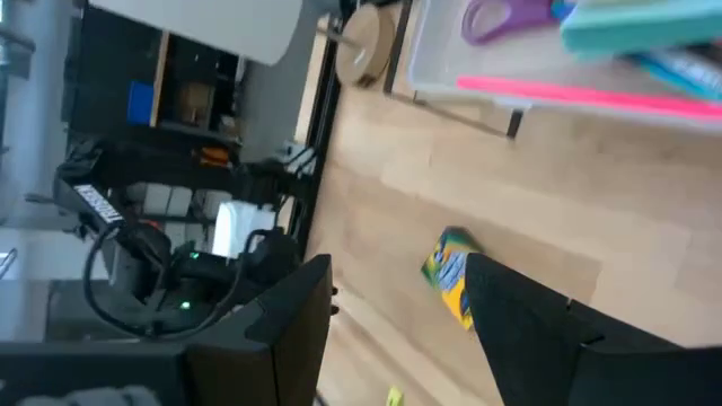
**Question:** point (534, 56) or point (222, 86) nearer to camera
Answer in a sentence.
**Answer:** Looking at point (534, 56) and point (222, 86), the camera sits closer to point (534, 56).

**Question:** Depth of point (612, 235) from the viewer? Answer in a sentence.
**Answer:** The camera sees point (612, 235) at a depth of 31.4 centimeters.

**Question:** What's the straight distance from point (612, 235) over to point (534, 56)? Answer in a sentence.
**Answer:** The distance separating point (612, 235) and point (534, 56) is roughly 18.3 centimeters.

